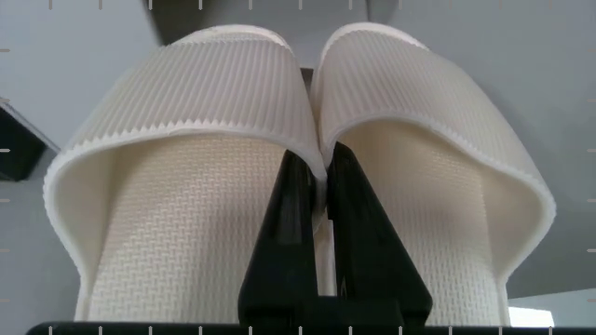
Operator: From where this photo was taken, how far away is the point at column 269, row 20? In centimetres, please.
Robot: 45.3 cm
